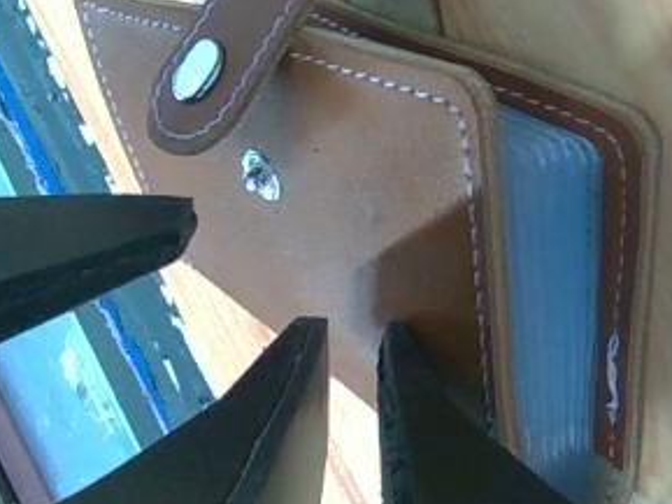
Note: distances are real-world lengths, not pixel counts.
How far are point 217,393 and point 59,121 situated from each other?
11.2 centimetres

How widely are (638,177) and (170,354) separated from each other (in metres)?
0.244

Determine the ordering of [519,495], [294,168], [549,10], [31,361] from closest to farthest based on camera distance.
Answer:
[519,495], [549,10], [294,168], [31,361]

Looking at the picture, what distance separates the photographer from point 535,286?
124 millimetres

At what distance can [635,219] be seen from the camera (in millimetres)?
123

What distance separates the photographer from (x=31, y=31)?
0.333 m

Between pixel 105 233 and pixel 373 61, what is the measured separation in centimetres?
4.5

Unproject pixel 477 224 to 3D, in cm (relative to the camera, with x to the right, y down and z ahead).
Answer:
(1.7, -0.3, 11.6)

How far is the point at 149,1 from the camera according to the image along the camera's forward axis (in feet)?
0.531

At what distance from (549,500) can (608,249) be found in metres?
0.053

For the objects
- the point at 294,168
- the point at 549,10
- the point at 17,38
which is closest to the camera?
the point at 549,10

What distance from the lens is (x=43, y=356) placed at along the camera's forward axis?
0.532 m

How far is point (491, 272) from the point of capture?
119 mm

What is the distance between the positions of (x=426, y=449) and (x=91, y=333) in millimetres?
336

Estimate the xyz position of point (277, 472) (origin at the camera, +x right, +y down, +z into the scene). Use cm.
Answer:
(-0.5, 2.1, 9.5)

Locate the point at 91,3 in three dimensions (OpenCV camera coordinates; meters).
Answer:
(-0.043, -0.044, 0.177)

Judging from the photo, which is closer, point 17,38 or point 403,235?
point 403,235

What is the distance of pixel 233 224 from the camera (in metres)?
0.175

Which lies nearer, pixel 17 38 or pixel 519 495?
pixel 519 495

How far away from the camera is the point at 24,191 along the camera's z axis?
0.412 metres

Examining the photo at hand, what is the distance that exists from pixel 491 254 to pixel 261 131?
0.049 meters

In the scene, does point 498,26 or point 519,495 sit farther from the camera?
point 498,26

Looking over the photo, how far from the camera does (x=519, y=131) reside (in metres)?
0.119
